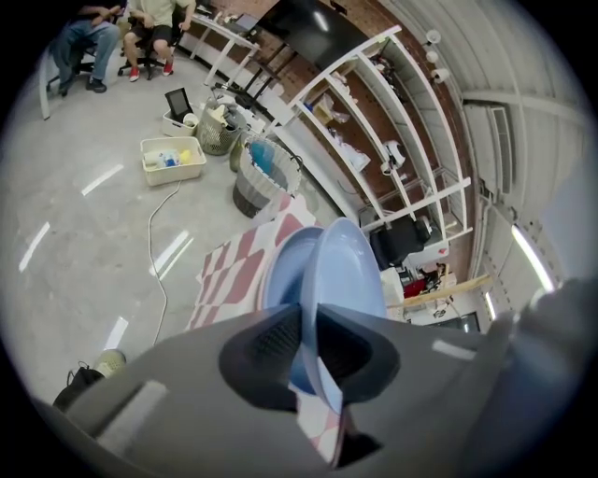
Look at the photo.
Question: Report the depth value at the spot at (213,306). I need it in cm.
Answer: Its depth is about 19.5cm.

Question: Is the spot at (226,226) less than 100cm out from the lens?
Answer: yes

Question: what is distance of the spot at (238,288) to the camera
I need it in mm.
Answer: 169mm.

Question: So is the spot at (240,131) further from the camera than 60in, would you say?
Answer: no

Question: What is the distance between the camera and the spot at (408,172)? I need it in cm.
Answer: It's 184.8cm away.

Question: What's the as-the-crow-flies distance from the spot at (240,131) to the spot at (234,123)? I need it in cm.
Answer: About 12.2cm.

